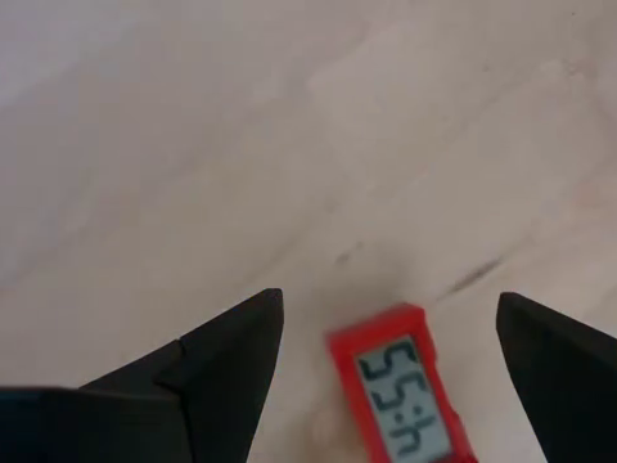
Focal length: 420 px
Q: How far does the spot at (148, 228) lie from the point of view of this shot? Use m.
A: 0.145 m.
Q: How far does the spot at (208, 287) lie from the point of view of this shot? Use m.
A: 0.146 m.
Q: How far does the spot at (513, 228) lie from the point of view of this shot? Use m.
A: 0.158 m.
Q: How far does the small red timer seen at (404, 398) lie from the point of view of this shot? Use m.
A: 0.137 m.
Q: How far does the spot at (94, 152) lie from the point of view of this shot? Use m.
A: 0.145 m.
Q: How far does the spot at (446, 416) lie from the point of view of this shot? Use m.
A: 0.139 m.
